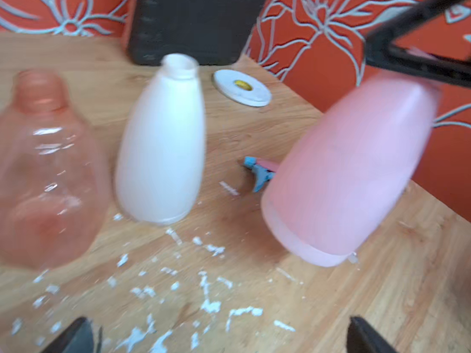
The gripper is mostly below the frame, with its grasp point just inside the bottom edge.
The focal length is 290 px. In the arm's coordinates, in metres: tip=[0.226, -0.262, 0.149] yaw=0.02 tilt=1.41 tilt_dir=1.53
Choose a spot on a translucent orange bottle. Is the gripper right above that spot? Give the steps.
Translucent orange bottle: at (42, 192)
Spot straight below the gripper: below the image
Gap right in the image ~ -0.101 m
Gap up in the image ~ 0.092 m
Image right, in the arm's axes = (cos(yaw), sin(yaw)) = (cos(0.02), sin(0.02)) = (1.000, 0.020)
Image up, in the arm's axes = (-sin(yaw), cos(yaw)) = (-0.020, 1.000)
Move = gap right * image right + gap up * image up = -0.101 * (1.000, 0.020) + 0.092 * (-0.020, 1.000) = (-0.103, 0.090) m
Target = tip + move = (0.226, -0.262) + (-0.103, 0.090) = (0.123, -0.172) m
Length of the move = sqrt((-0.103)**2 + 0.090**2) = 0.137 m
Lined up (within 0.02 m)? 0.137 >= 0.02, so no
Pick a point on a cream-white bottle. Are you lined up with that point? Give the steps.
Cream-white bottle: at (159, 170)
Spot straight below the gripper: below the image
Gap right in the image ~ -0.035 m
Gap up in the image ~ 0.147 m
Image right, in the arm's axes = (cos(yaw), sin(yaw)) = (cos(0.02), sin(0.02)) = (1.000, 0.020)
Image up, in the arm's axes = (-sin(yaw), cos(yaw)) = (-0.020, 1.000)
Move = gap right * image right + gap up * image up = -0.035 * (1.000, 0.020) + 0.147 * (-0.020, 1.000) = (-0.038, 0.146) m
Target = tip + move = (0.226, -0.262) + (-0.038, 0.146) = (0.188, -0.116) m
Length of the move = sqrt((-0.038)**2 + 0.146**2) = 0.151 m
Lined up (within 0.02 m)? 0.151 >= 0.02, so no
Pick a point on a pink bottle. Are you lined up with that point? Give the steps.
Pink bottle: at (344, 172)
Spot straight below the gripper: below the image
Gap right in the image ~ 0.084 m
Gap up in the image ~ 0.105 m
Image right, in the arm's axes = (cos(yaw), sin(yaw)) = (cos(0.02), sin(0.02)) = (1.000, 0.020)
Image up, in the arm's axes = (-sin(yaw), cos(yaw)) = (-0.020, 1.000)
Move = gap right * image right + gap up * image up = 0.084 * (1.000, 0.020) + 0.105 * (-0.020, 1.000) = (0.082, 0.107) m
Target = tip + move = (0.226, -0.262) + (0.082, 0.107) = (0.308, -0.155) m
Length of the move = sqrt(0.082**2 + 0.107**2) = 0.135 m
Lined up (within 0.02 m)? 0.135 >= 0.02, so no
